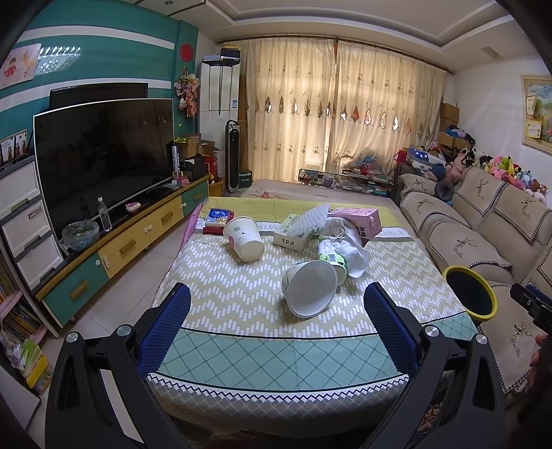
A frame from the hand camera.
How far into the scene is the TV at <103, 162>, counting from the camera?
115.9 cm
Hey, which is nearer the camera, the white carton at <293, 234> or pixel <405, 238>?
the white carton at <293, 234>
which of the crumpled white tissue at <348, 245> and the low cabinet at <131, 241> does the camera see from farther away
the low cabinet
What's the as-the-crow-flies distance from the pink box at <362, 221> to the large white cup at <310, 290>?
17.6 cm
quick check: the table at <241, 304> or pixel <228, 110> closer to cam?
the table at <241, 304>
